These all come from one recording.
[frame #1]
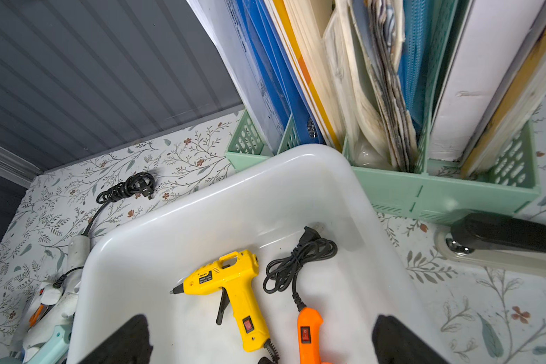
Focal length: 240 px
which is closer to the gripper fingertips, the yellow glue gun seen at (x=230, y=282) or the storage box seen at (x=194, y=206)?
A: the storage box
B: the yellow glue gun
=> A: the storage box
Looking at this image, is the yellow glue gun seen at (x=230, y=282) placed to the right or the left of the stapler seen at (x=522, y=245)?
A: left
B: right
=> A: left
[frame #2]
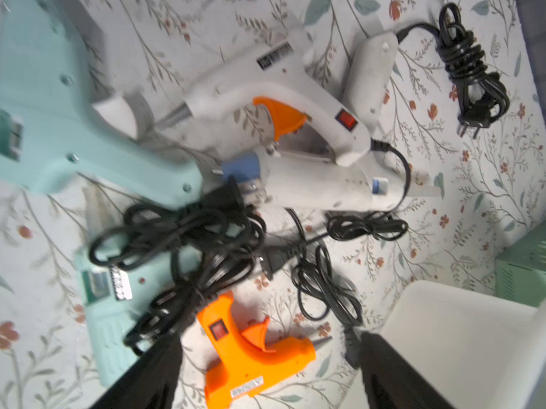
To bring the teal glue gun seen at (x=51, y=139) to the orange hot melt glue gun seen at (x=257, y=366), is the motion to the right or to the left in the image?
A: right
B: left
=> A: right
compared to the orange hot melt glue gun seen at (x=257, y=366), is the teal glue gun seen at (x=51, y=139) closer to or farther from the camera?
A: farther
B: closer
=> B: closer
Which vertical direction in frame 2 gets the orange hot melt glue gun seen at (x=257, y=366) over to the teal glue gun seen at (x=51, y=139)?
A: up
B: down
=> A: up
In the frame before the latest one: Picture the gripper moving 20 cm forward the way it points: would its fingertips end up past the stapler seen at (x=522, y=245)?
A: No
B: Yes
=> B: Yes
